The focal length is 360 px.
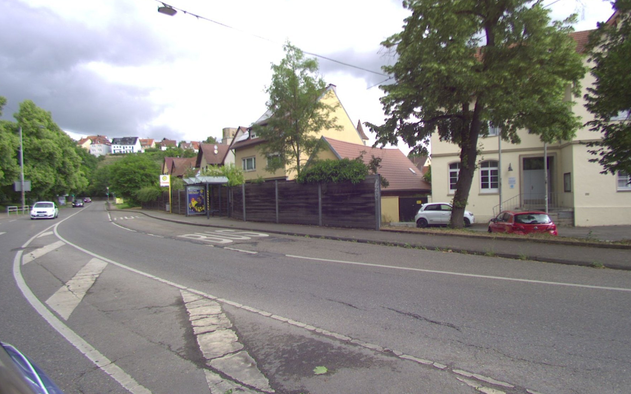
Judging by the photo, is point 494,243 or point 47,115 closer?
point 494,243

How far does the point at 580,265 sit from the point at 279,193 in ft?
41.5

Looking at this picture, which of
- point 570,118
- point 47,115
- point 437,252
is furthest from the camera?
point 47,115

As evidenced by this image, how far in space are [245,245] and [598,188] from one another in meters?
19.3

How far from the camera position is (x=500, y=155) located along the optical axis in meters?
20.8

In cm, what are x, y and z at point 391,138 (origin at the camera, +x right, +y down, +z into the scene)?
(317, -238, 1475)

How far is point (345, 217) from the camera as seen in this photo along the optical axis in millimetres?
14413

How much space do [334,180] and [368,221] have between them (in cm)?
212

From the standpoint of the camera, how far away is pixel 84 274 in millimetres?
7320

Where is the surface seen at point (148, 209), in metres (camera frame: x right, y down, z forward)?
(-20.54, 1.47, 43.74)

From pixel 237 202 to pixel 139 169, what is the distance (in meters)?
34.4

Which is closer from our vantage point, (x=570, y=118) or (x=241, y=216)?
(x=570, y=118)

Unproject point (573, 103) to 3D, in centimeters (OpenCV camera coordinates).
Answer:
(895, -315, 1228)

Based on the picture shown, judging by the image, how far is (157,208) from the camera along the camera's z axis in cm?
4052

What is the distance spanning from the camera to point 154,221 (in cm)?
2644

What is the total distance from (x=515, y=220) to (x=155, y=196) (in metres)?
36.6

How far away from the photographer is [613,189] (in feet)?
62.2

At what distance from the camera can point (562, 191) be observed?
2189cm

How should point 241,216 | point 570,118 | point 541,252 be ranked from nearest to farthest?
1. point 541,252
2. point 570,118
3. point 241,216

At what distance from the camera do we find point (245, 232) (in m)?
15.5

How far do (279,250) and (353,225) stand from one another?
4368mm

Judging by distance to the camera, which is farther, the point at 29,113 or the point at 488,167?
the point at 29,113

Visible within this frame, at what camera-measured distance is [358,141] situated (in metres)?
41.0
